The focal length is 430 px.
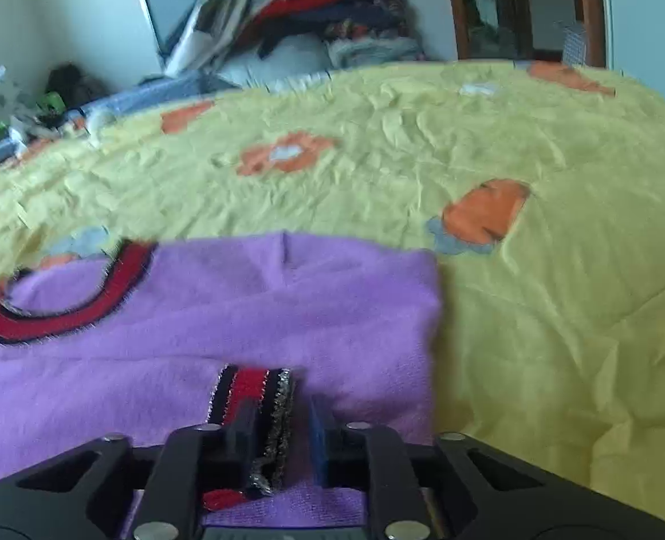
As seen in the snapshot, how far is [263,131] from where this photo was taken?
0.462m

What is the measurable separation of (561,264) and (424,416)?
0.412 feet

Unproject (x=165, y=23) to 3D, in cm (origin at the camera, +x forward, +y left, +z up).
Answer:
(217.2, 96.8, 154.7)

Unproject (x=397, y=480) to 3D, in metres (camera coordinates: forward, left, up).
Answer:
(0.070, -0.013, -0.038)

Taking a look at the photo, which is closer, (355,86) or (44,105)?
(355,86)

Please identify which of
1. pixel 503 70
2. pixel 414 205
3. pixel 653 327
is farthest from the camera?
pixel 503 70

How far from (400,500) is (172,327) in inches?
7.00

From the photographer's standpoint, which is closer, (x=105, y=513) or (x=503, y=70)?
(x=105, y=513)

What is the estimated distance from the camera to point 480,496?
0.063 m

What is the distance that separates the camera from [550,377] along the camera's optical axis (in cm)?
15.8

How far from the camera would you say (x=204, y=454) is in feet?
0.269

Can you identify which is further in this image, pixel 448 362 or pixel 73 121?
pixel 73 121

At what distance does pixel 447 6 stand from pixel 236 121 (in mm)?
2023

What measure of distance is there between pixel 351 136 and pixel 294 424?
1.044ft

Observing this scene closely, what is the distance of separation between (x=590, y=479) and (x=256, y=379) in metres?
0.132

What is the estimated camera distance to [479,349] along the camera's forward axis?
177 mm

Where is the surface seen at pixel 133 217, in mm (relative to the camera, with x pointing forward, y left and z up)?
(353, 176, 50)

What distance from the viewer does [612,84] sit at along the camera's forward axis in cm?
46.3

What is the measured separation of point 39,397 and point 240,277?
0.137m

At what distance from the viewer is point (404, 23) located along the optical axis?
1800 mm

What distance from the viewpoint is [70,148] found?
65.8 centimetres

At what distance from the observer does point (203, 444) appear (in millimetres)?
84

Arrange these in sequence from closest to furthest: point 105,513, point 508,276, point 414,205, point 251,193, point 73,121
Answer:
1. point 105,513
2. point 508,276
3. point 414,205
4. point 251,193
5. point 73,121
